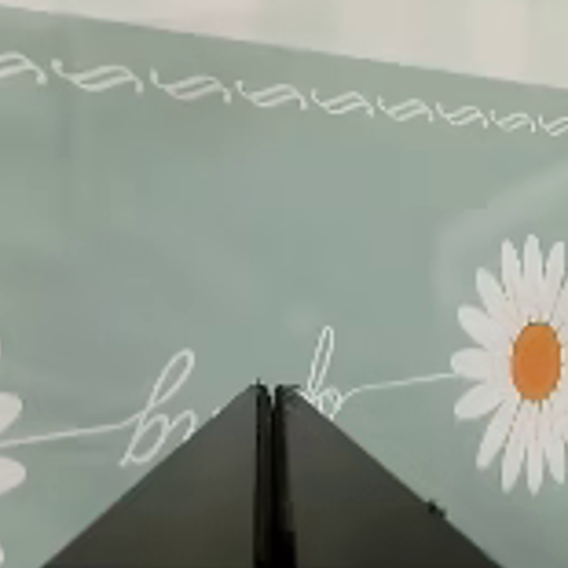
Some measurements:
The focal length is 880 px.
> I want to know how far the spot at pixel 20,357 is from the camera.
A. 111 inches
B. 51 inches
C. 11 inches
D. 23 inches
C.
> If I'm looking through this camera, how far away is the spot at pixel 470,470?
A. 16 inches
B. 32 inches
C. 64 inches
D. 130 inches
A.
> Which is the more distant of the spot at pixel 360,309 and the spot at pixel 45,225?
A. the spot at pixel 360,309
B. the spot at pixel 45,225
A.
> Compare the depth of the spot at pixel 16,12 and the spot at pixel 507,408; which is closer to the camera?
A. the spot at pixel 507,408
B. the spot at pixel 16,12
B.
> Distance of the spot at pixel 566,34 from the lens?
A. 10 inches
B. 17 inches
B.
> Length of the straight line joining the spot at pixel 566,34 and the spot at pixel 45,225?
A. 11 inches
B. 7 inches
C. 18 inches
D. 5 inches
A.
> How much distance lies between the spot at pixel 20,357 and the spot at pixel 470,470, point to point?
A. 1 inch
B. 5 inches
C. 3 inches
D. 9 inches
D.
